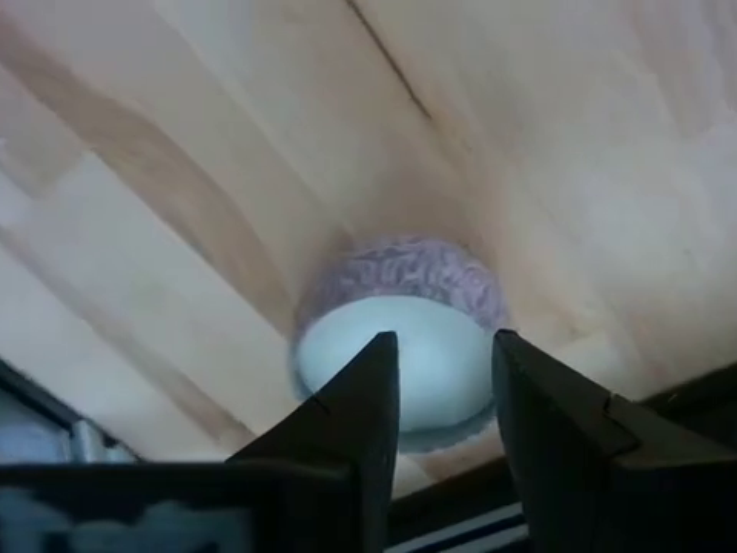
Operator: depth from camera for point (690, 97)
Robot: 11.8 cm
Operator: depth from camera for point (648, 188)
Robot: 13.2 cm
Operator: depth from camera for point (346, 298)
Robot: 13.3 cm
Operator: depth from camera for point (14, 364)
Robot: 20.7 cm
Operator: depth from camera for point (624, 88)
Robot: 11.9 cm
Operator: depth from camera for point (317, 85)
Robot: 13.0 cm
